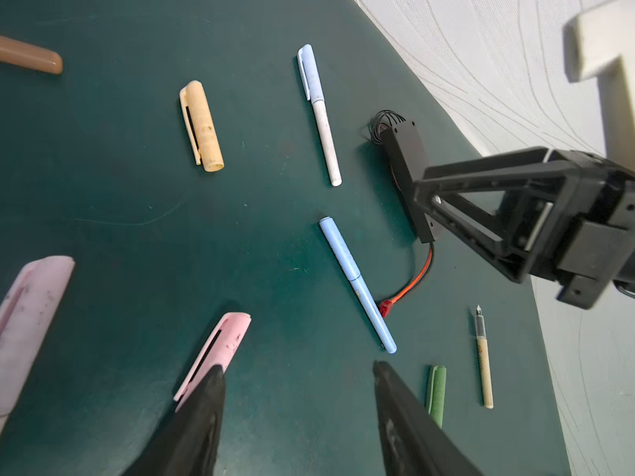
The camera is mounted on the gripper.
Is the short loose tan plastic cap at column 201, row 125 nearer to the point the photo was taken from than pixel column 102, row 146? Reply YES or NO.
NO

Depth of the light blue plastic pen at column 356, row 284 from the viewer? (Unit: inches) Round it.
10 in

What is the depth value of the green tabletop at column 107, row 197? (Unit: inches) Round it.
5 in

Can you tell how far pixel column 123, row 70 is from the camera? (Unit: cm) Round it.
15 cm

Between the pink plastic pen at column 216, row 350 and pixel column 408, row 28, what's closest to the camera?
the pink plastic pen at column 216, row 350

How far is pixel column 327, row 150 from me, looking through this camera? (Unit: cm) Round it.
26 cm

